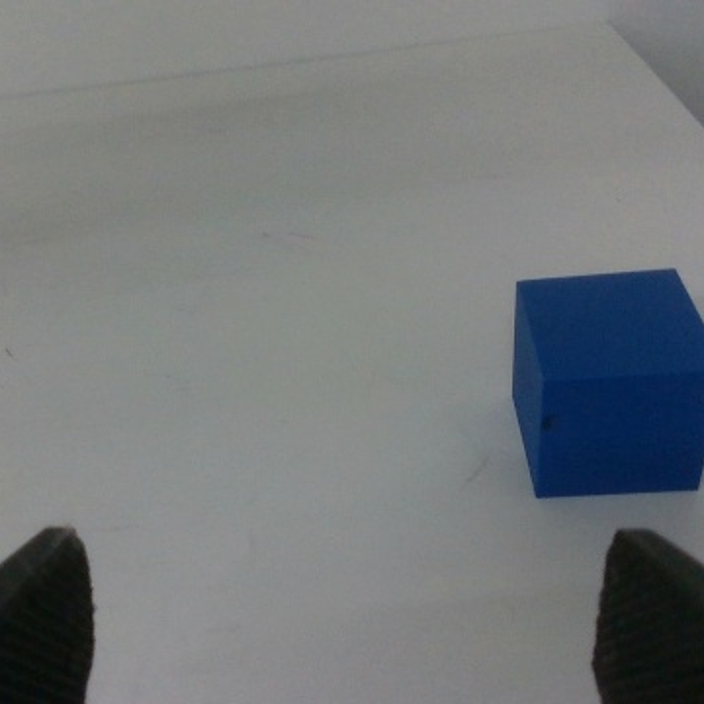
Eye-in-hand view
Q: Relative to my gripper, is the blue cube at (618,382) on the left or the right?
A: Right, no doubt.
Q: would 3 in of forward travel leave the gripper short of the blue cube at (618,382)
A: yes
